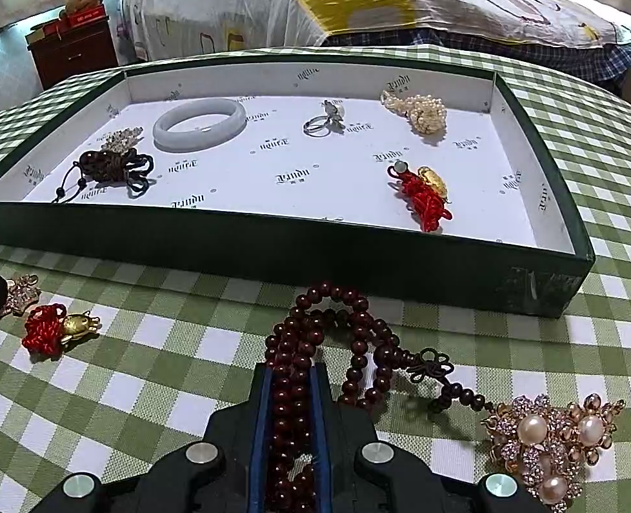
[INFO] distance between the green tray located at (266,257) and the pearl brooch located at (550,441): 0.12 metres.
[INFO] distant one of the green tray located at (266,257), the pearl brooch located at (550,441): The green tray.
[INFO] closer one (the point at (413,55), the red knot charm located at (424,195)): The red knot charm located at (424,195).
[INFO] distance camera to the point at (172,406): 0.12 metres.
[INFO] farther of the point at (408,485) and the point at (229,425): The point at (229,425).
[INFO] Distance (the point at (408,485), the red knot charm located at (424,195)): 0.14 metres.
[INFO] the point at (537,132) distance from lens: 0.19 metres.
